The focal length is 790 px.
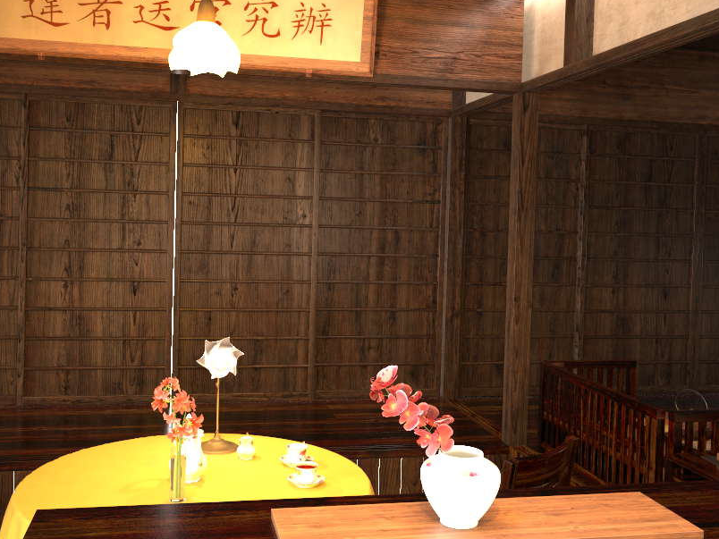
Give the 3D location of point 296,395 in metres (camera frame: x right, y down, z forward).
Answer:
(-0.43, 0.86, 5.46)

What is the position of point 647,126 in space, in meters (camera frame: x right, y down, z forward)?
(2.13, -1.06, 5.90)

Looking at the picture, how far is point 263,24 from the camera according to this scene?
404 centimetres

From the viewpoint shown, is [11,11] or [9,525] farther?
[11,11]

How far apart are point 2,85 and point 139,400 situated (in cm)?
220

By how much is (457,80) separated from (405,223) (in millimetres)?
1470

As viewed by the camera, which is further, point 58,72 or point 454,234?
point 454,234

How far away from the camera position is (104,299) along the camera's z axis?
5147 millimetres

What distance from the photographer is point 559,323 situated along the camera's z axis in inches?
233

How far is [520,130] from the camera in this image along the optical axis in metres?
4.45

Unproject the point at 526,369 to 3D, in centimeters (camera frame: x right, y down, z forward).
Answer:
(95, 57, 455)

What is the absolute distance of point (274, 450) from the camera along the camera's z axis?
344 centimetres

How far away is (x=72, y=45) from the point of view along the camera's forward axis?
387cm

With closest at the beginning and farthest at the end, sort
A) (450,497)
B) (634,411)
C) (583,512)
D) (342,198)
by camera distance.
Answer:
1. (450,497)
2. (583,512)
3. (634,411)
4. (342,198)

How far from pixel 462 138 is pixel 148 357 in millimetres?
2631

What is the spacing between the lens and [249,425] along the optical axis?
479 centimetres

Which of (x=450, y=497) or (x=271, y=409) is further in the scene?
(x=271, y=409)

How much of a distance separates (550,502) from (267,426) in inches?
115

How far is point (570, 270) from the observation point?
5.92 metres

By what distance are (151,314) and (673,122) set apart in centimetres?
404

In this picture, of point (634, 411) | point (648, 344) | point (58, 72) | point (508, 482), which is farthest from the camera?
point (648, 344)

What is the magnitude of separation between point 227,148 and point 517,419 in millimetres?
2529

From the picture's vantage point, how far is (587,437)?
396cm
